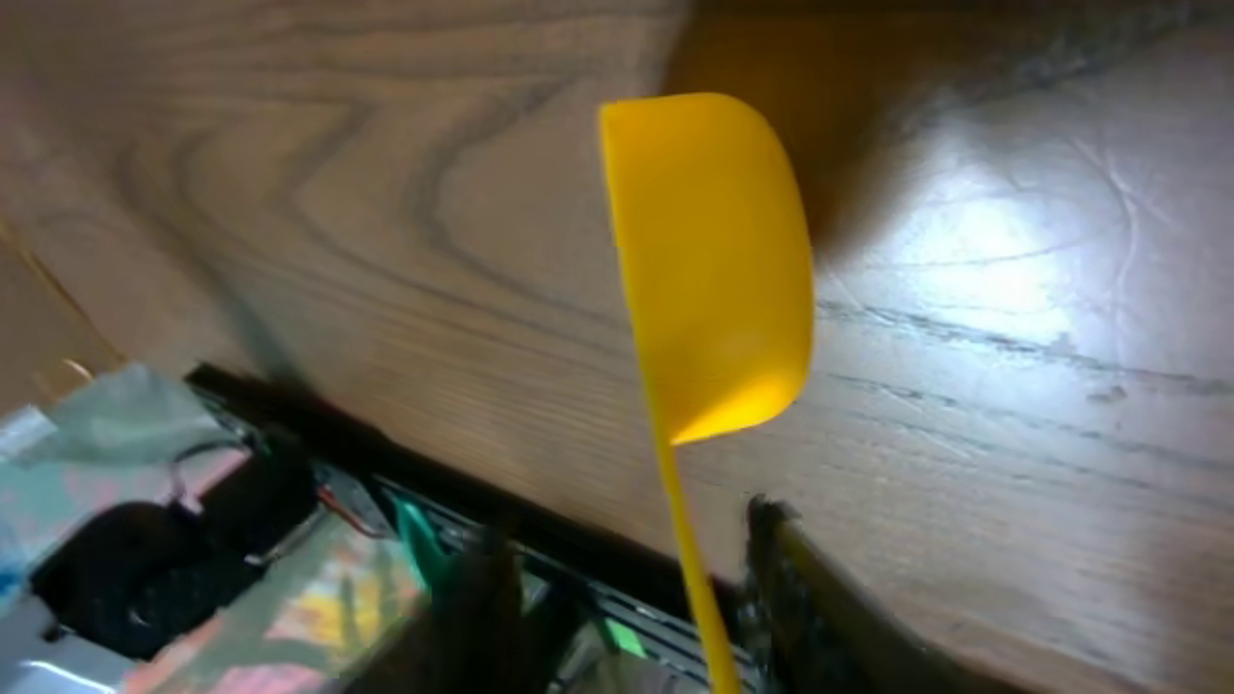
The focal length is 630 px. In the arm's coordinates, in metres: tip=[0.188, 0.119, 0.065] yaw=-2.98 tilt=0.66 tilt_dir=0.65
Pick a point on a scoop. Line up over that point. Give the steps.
Scoop: at (714, 251)
Going straight down, the gripper lands at: (813, 301)
Gap right in the picture ≈ -0.006 m
Gap up in the picture ≈ 0.036 m
Picture right, in the arm's axes = (cos(yaw), sin(yaw)) = (cos(-2.98), sin(-2.98)) = (-0.987, -0.161)
Picture up, in the arm's axes = (-sin(yaw), cos(yaw)) = (0.161, -0.987)
Move = gap right × picture right + gap up × picture up = -0.006 × (-0.987, -0.161) + 0.036 × (0.161, -0.987) = (0.012, -0.035) m
Target = tip + move = (0.188, 0.119) + (0.012, -0.035) = (0.200, 0.084) m
Length of the move = √(0.012² + (-0.035)²) = 0.037 m
Lined up already (within 0.02 m)? 0.037 ≥ 0.02, so no
